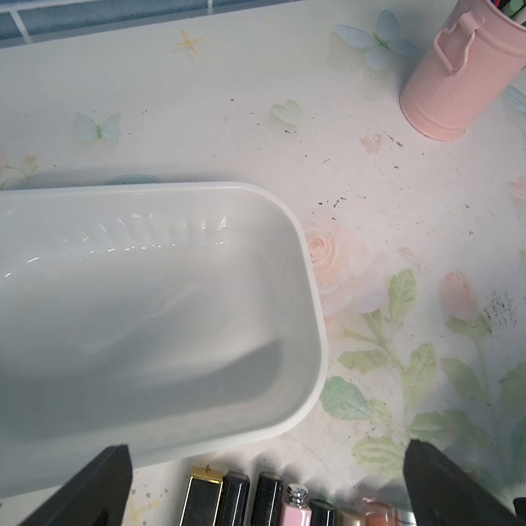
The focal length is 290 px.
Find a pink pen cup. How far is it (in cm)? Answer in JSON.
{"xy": [460, 82], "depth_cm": 29.6}
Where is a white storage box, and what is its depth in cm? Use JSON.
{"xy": [310, 282], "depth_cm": 20.3}
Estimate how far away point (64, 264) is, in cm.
23.8
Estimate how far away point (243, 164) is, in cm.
30.0
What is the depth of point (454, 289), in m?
0.300
